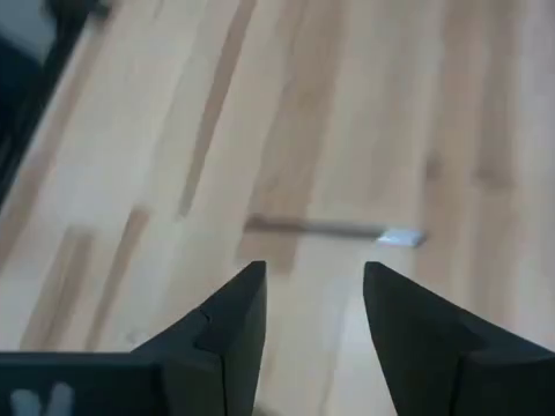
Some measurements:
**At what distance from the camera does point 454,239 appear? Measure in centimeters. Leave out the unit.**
30.0

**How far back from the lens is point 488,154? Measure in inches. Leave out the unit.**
12.7

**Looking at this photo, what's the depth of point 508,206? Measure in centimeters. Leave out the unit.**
31.0

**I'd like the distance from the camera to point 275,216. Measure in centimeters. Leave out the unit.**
29.9

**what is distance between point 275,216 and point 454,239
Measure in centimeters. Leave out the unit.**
14.5

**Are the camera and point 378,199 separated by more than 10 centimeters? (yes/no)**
Yes

